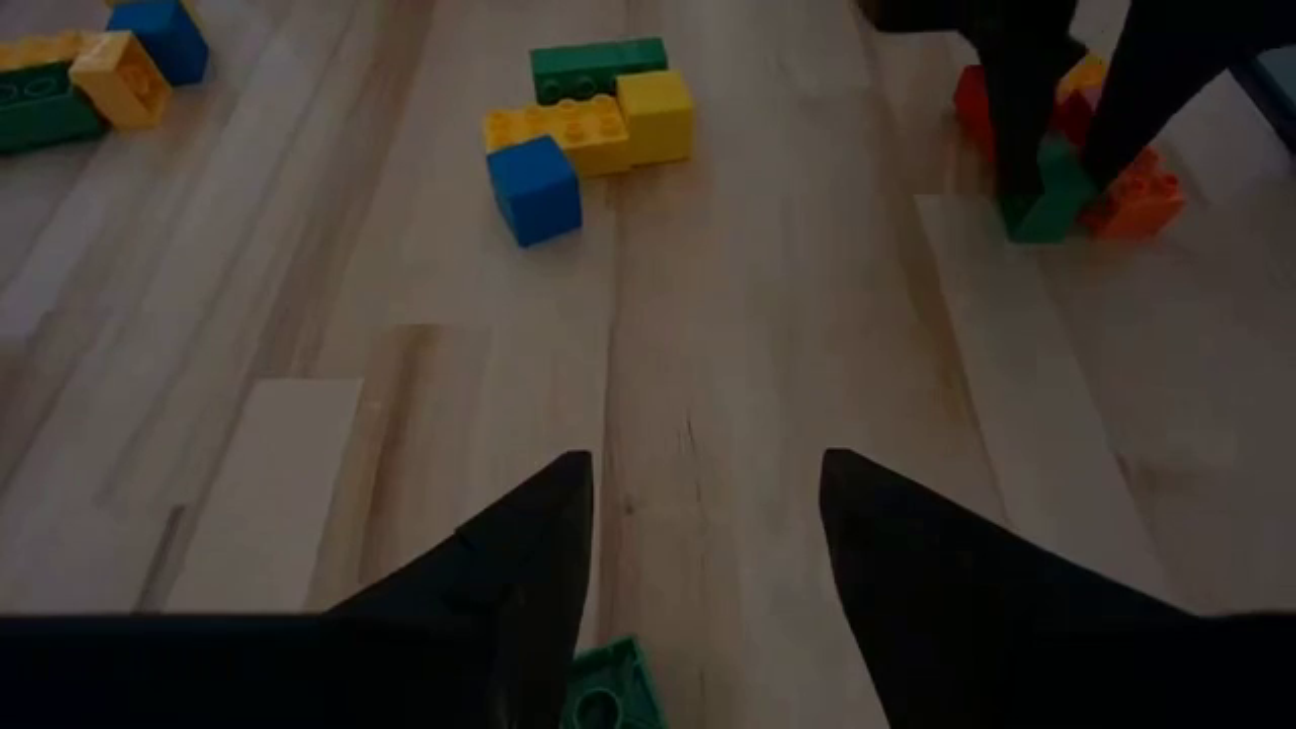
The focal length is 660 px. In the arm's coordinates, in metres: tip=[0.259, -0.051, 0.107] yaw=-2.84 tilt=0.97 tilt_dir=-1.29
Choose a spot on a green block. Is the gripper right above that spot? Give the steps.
Green block: at (606, 701)
Spot straight below the gripper: (675, 646)
Gap right in the image: about -0.020 m
Gap up in the image: about -0.019 m
Image right, in the arm's axes = (cos(yaw), sin(yaw)) = (cos(-2.84), sin(-2.84)) = (-0.955, -0.297)
Image up, in the arm's axes = (-sin(yaw), cos(yaw)) = (0.297, -0.955)
Move = gap right * image right + gap up * image up = -0.020 * (-0.955, -0.297) + (-0.019) * (0.297, -0.955) = (0.013, 0.024) m
Target = tip + move = (0.259, -0.051) + (0.013, 0.024) = (0.272, -0.027) m
Distance to move = sqrt(0.013^2 + 0.024^2) = 0.027 m
Lined up (within 0.02 m)? 0.027 >= 0.02, so no
